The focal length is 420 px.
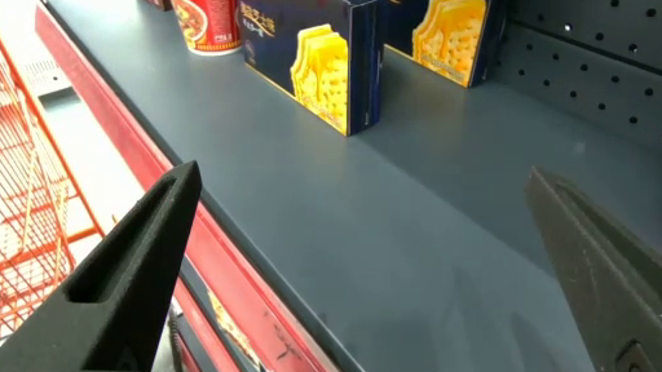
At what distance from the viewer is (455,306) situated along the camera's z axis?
25.5 cm

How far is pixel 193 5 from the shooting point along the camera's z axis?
1.400 feet

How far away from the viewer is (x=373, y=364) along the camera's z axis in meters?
0.232

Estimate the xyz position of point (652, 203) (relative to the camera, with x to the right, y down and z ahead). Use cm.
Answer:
(23.4, 1.3, 30.5)

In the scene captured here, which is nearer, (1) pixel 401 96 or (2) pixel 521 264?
(2) pixel 521 264

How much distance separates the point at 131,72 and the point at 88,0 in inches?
8.25

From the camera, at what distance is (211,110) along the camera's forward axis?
394 mm

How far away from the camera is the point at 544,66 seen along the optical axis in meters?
0.395

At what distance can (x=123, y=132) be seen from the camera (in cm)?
38.6

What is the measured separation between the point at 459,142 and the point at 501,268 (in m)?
0.122

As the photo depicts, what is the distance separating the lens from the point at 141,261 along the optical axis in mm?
85

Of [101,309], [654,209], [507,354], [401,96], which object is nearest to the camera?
[101,309]

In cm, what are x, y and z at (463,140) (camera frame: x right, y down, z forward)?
(11.2, -3.9, 35.8)

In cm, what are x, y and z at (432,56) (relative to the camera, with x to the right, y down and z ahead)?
(10.6, -13.6, 44.3)

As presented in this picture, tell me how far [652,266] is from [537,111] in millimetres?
333

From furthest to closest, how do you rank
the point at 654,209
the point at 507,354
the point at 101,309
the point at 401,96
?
the point at 401,96 > the point at 654,209 > the point at 507,354 > the point at 101,309

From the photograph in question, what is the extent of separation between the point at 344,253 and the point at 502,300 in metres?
0.102

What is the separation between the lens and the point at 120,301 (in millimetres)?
77

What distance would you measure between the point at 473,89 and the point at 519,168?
0.110m

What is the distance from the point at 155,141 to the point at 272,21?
0.491 feet

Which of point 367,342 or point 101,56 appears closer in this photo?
point 367,342

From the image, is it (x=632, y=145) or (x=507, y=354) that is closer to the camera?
(x=507, y=354)

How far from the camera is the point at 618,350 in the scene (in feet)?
0.270
